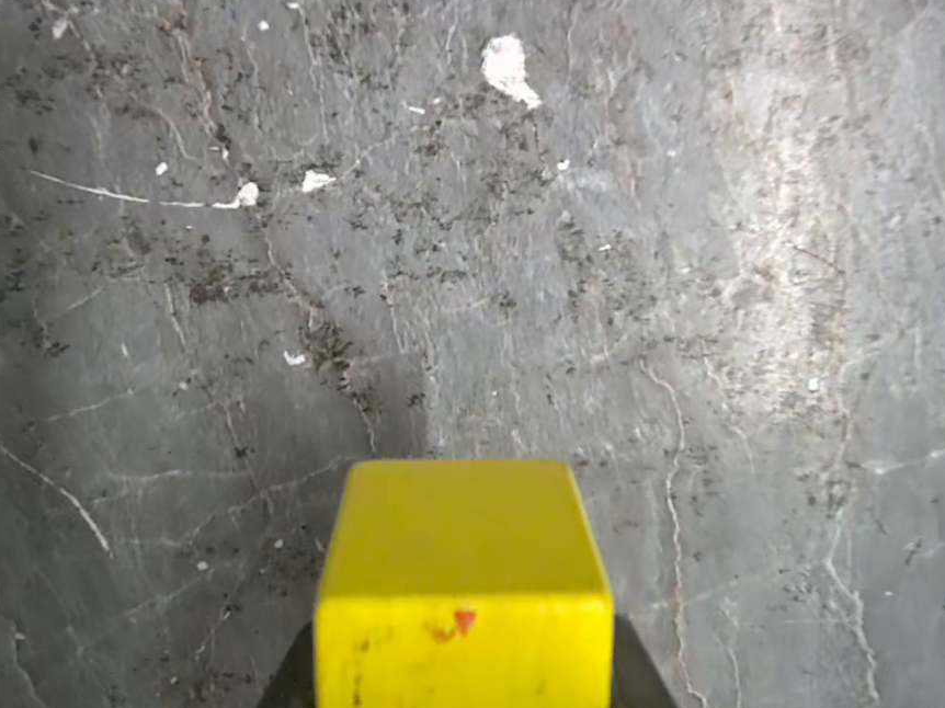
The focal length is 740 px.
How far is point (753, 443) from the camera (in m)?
0.138
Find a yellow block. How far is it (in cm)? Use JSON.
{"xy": [465, 611], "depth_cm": 7.0}
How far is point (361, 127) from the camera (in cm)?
12.8
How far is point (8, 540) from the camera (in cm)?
13.4
